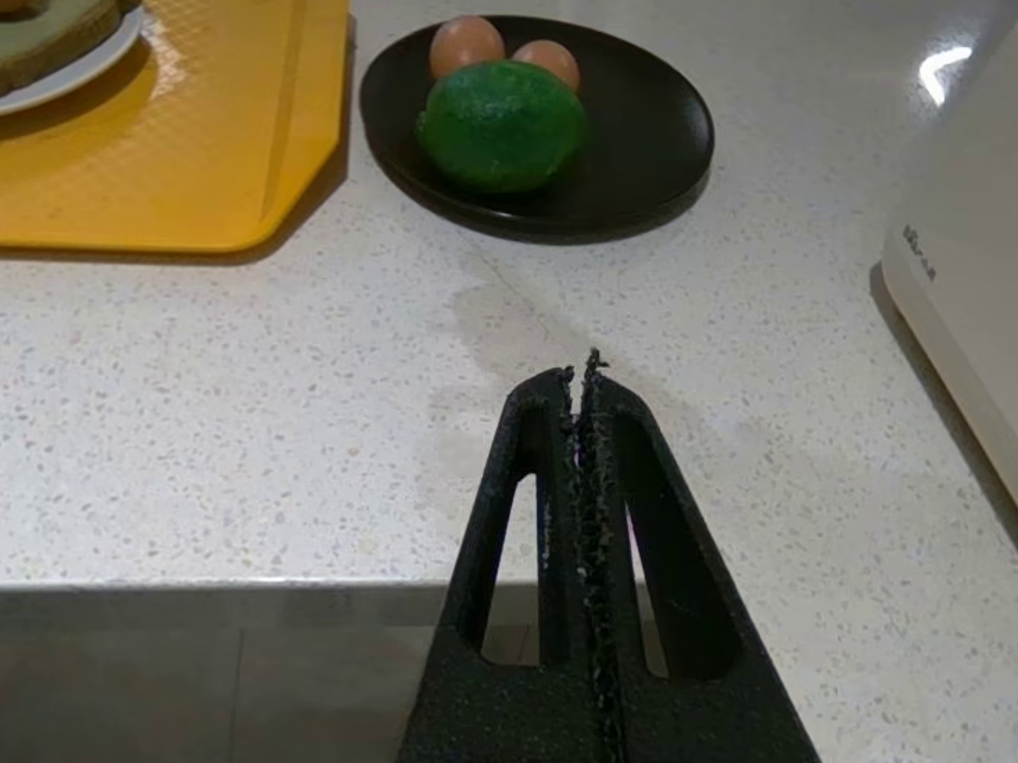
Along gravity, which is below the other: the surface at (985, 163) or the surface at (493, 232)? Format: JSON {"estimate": "surface at (493, 232)"}
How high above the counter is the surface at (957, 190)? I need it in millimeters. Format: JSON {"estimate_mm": 77}
